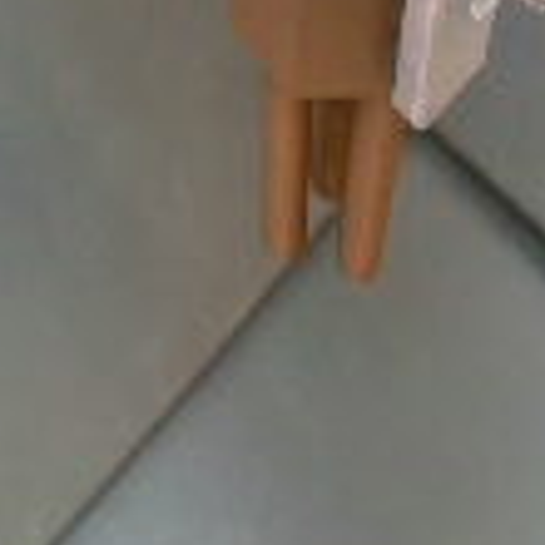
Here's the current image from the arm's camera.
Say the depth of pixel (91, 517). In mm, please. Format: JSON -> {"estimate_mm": 284}
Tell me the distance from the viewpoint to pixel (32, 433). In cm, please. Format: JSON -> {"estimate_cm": 26.4}
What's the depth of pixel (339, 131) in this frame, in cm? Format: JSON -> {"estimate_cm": 18.9}
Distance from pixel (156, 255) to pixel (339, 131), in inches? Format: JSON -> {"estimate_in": 4.3}
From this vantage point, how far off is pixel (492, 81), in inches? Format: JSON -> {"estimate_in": 12.4}
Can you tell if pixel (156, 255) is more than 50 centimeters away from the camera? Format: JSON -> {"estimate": false}
